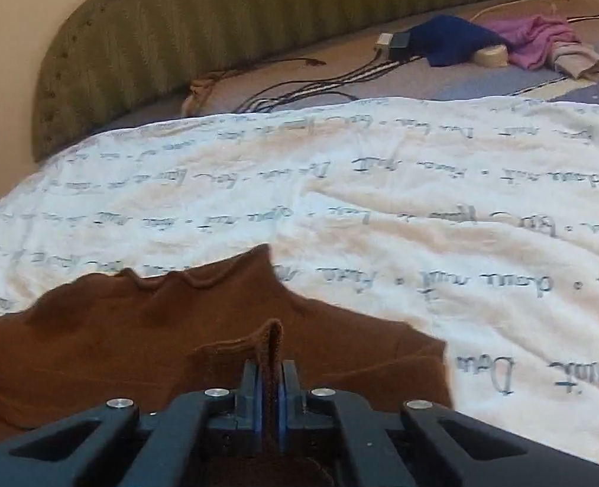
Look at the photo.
In this image, the depth of the point at <72, 400> is roughly 26.1cm.
Between the point at <564, 51> and the point at <386, 129>, the lens is nearest to the point at <386, 129>.
From where the picture was taken, the point at <91, 431> is about 7.4cm away.
Comparing the point at <45, 415> and the point at <146, 20>, the smaller distance from the camera belongs to the point at <45, 415>.
The segment joining the point at <386, 129> and the point at <146, 20> has a length of 73.3cm.
Seen from the camera, the point at <455, 264> lies at a depth of 29.0cm.
From the point at <45, 415> to the point at <91, 431> it is 22.8cm.
